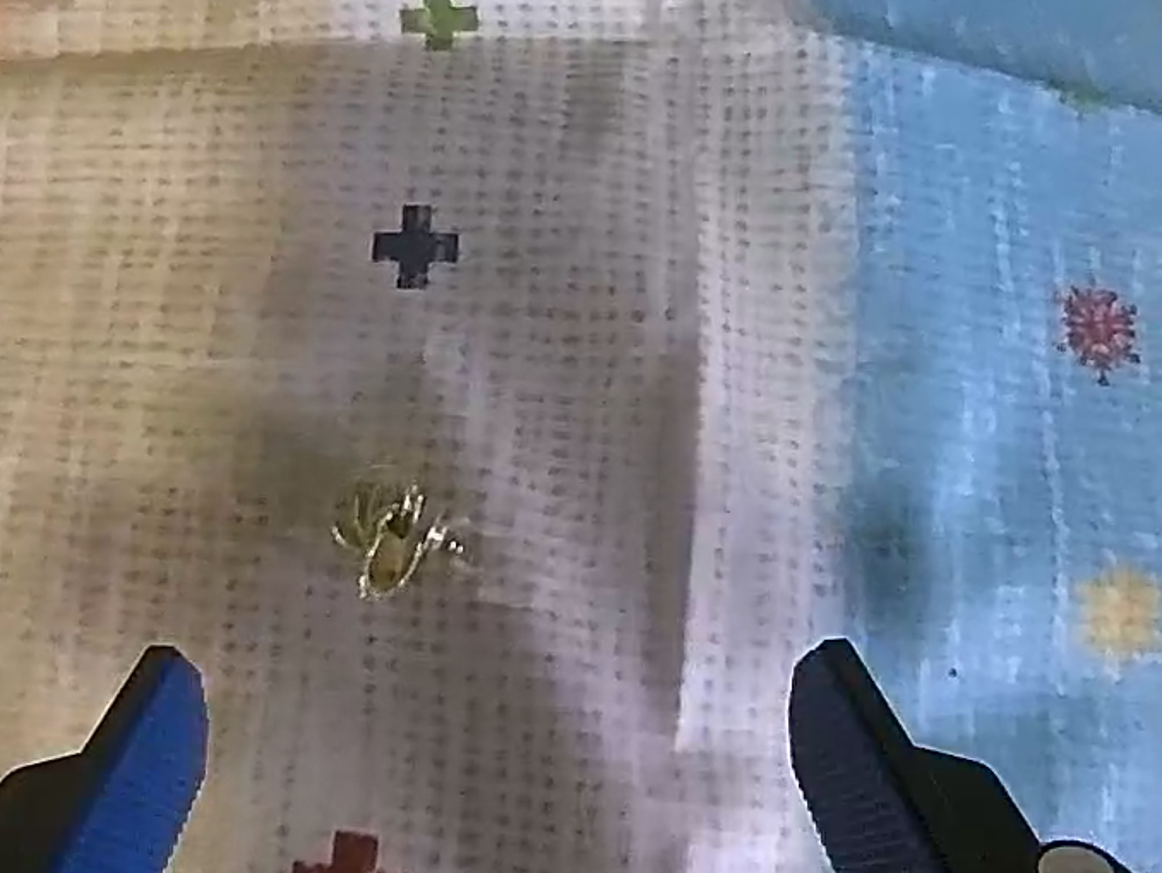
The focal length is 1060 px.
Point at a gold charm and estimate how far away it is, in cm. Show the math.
Location: (389, 522)
Edge pixels: (372, 474), (418, 572)
Apparent size = √((418 - 372)² + (572 - 474)²) = 108 px
True size ≈ 1.9 cm
Depth = focal length × true size / apparent size = 1060 × 1.9 / 108 = 18.6 cm
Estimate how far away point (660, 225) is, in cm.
19.5
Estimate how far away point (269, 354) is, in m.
0.189
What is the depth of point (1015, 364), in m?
0.190
